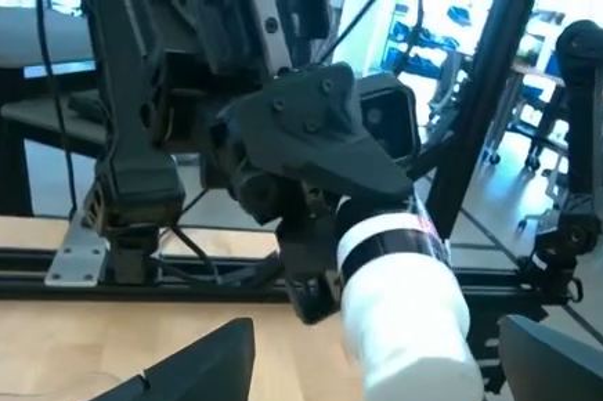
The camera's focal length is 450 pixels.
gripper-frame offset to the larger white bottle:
0.3 in to the right / 0.2 in up / 0.1 in forward
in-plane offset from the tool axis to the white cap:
0.4 in to the right / 0.2 in down
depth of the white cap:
3.9 in
